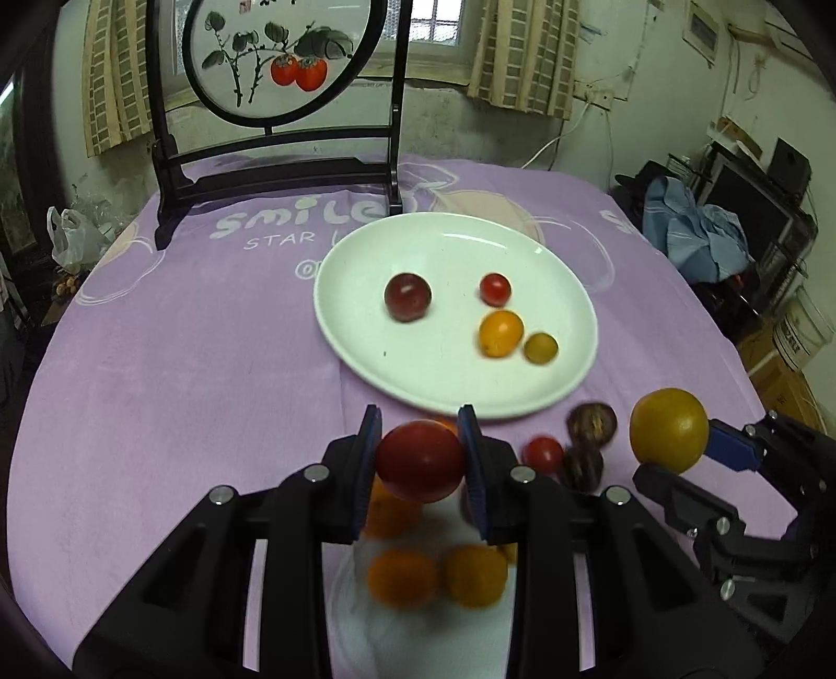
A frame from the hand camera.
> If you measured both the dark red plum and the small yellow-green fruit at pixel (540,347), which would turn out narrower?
small yellow-green fruit
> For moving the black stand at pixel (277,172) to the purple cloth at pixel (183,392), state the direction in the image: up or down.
down
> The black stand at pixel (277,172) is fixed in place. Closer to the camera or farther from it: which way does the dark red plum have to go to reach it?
farther
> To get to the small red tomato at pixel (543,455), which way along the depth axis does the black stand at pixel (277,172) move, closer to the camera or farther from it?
closer
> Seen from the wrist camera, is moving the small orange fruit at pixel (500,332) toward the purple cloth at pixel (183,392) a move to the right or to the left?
left
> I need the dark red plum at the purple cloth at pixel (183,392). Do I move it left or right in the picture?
left
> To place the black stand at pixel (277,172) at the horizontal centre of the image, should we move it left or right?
right
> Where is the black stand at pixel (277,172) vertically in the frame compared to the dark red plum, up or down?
up
